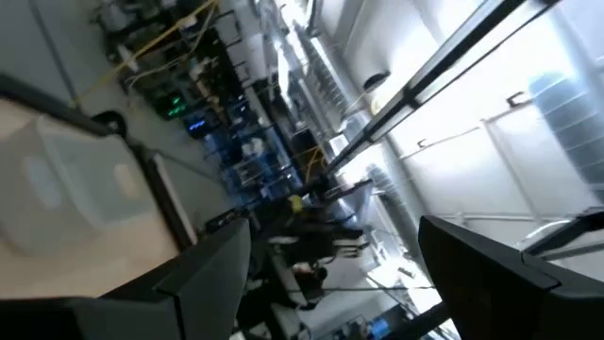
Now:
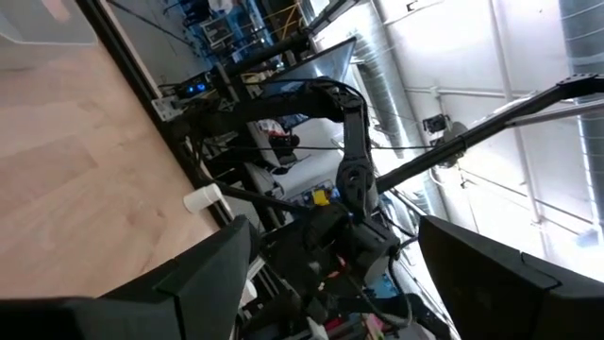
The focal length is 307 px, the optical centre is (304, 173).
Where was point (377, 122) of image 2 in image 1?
[405, 249]
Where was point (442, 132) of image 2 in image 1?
hidden
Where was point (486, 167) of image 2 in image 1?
hidden
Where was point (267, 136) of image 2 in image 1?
[294, 275]
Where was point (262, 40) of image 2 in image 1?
[289, 176]
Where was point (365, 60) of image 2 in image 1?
[386, 191]
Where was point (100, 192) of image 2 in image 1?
out of view
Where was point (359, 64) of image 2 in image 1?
[380, 195]
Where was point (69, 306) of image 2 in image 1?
on the gripper
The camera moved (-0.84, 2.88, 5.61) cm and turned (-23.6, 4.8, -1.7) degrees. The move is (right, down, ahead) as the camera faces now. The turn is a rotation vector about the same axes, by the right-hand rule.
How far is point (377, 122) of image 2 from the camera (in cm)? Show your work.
Same point in image 1: (405, 249)
Lens distortion: small
Corrected for the turn = (405, 249) rotated by (23.6, -4.8, 1.7) degrees = (375, 123)
Parallax in x = 375 − 377 = -2 px, too small to triangulate
Depth by eye ≈ 511.5 cm
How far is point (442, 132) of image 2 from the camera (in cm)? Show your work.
Same point in image 1: hidden, so can't triangulate
Depth by eye ≈ 404.3 cm
